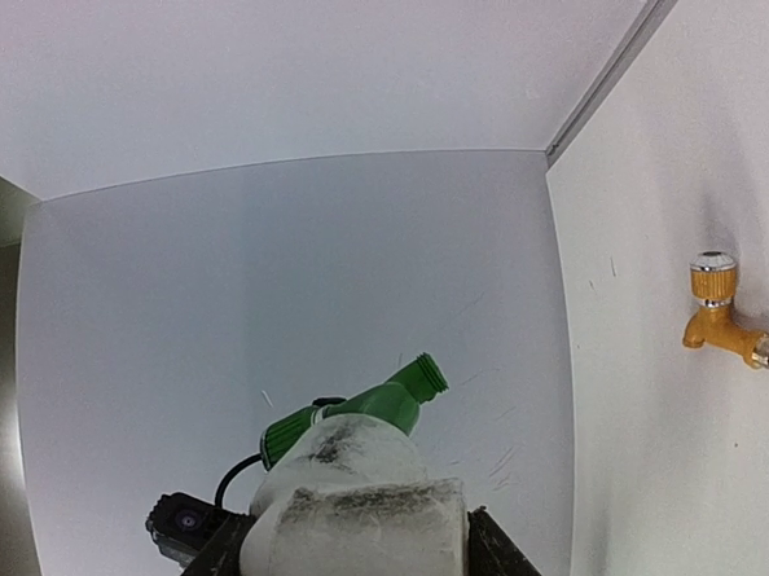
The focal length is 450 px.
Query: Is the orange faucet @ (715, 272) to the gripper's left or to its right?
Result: right
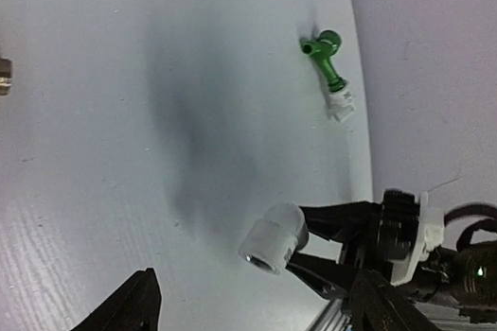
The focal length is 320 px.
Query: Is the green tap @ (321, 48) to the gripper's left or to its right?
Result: right
